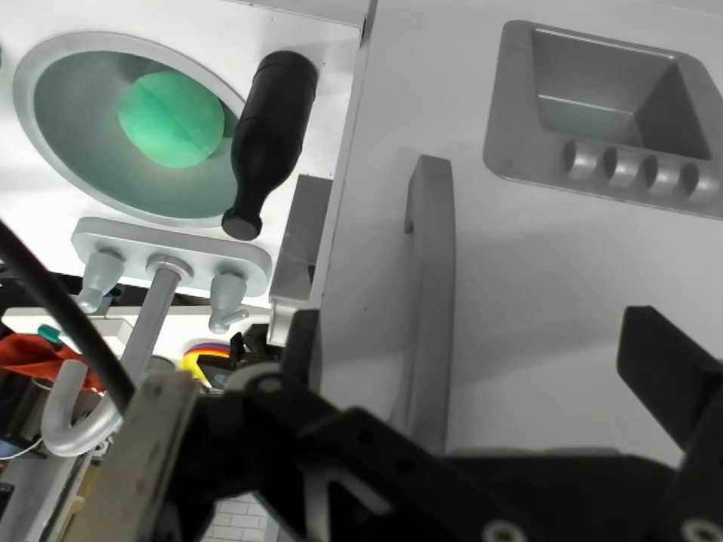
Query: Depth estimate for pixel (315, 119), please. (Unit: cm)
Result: About 32.8 centimetres from the camera.
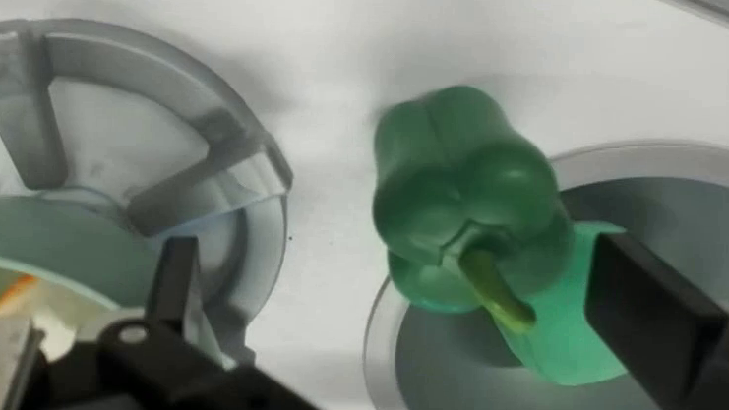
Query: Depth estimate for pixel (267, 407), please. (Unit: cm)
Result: About 9.0 centimetres from the camera.
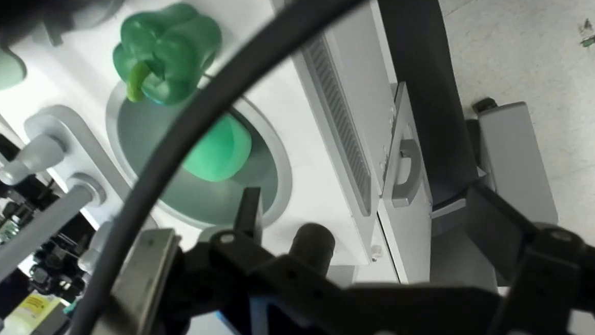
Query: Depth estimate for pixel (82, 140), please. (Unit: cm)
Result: About 32.0 centimetres from the camera.
